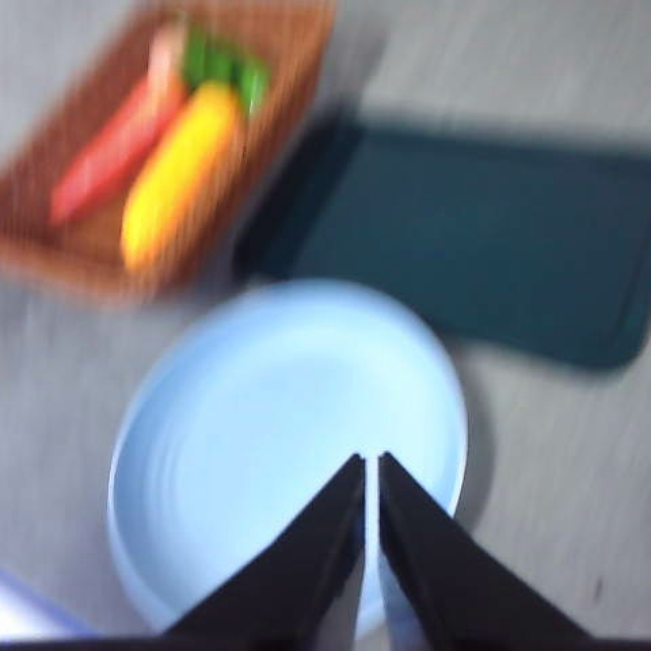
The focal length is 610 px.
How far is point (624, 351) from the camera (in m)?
0.320
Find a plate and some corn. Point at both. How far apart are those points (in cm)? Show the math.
Plate: at (305, 373), depth ≈ 37.1 cm
Corn: at (175, 170), depth ≈ 41.2 cm
Difference across the image ≈ 16.2 cm
Depth difference = 41.2 − 37.1 = 4.1 cm
Distance = √(difference across the image² + depth difference²) = √(16.2² + 4.1²) = 16.7 cm
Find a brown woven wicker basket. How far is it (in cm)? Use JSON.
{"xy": [7, 233], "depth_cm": 45.3}
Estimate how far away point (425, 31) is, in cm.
49.4
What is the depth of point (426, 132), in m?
0.435
